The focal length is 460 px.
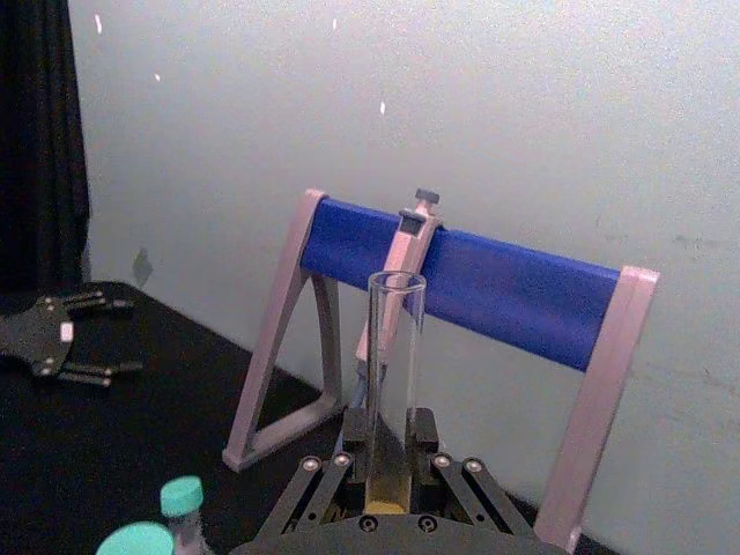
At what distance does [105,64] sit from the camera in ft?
2.64

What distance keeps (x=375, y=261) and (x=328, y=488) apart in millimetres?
269

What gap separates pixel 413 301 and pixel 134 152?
82.6 centimetres

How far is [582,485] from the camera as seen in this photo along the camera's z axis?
0.28m

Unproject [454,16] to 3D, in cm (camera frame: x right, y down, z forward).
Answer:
(8.3, -24.8, 42.9)

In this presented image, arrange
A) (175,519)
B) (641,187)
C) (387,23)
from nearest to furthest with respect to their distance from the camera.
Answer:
1. (175,519)
2. (641,187)
3. (387,23)

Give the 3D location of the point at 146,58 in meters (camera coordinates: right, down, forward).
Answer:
(-0.359, -0.357, 0.732)

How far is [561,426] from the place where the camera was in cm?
43.0

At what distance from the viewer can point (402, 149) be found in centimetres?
48.7

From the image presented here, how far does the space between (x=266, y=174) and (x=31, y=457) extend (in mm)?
405

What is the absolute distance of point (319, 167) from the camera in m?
0.56

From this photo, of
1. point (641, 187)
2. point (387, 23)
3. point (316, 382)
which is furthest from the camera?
point (316, 382)

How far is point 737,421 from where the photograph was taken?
0.35m

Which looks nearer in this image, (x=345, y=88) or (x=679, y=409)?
(x=679, y=409)

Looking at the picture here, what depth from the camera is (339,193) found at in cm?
54.7

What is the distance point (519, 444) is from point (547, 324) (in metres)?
0.21

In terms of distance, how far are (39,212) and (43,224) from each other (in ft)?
0.08

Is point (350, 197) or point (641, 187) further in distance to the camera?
point (350, 197)

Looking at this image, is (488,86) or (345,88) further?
(345,88)

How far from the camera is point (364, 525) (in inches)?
4.00

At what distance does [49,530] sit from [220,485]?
131mm

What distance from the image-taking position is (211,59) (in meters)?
0.64

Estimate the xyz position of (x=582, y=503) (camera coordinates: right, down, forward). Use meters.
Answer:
(0.133, 0.140, 0.280)
